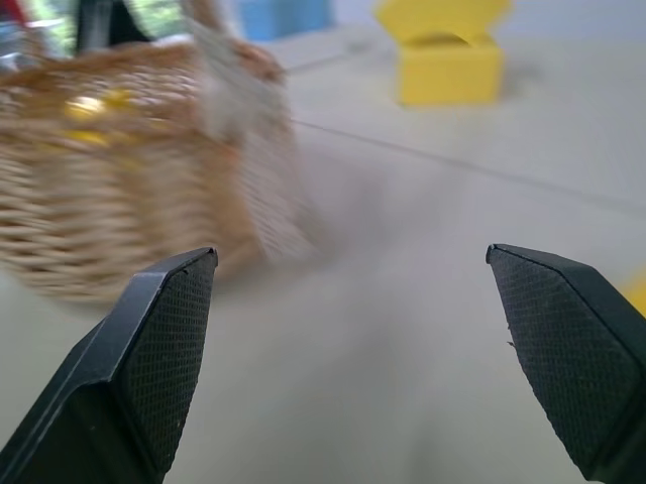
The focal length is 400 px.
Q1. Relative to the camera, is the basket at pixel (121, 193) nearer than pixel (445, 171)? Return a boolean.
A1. true

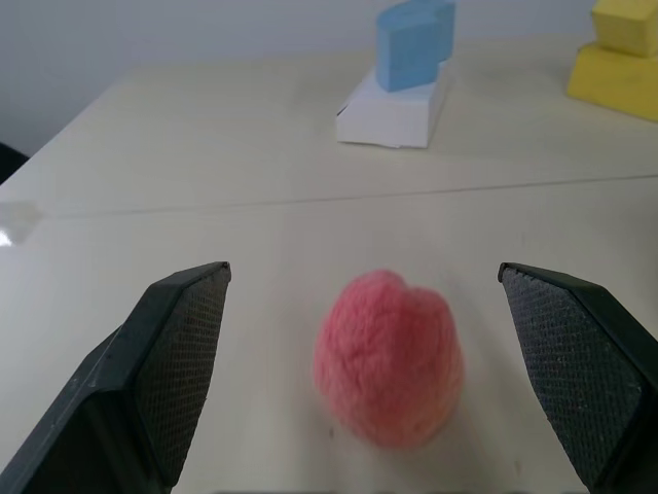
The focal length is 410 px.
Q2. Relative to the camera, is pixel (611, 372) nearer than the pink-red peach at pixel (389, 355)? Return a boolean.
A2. true

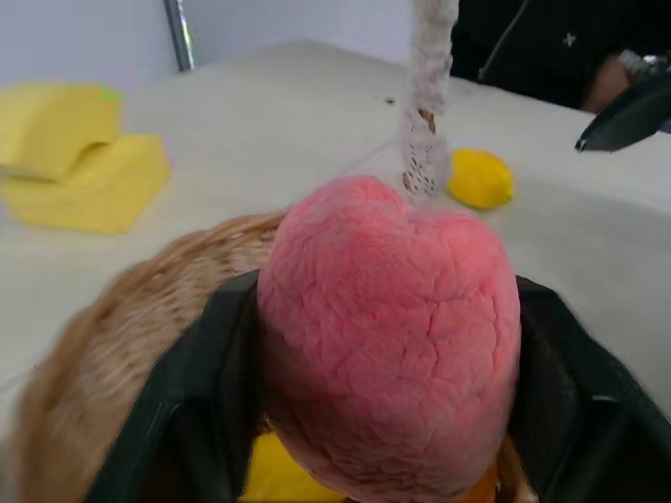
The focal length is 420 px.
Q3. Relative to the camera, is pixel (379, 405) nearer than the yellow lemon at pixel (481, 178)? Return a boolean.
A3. true

